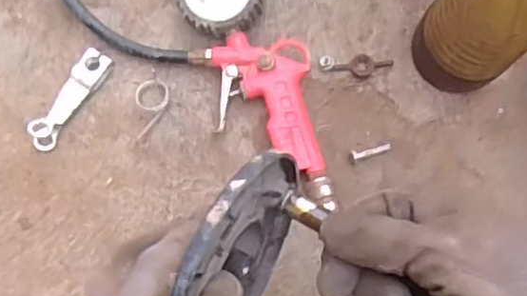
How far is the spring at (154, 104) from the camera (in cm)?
53.6
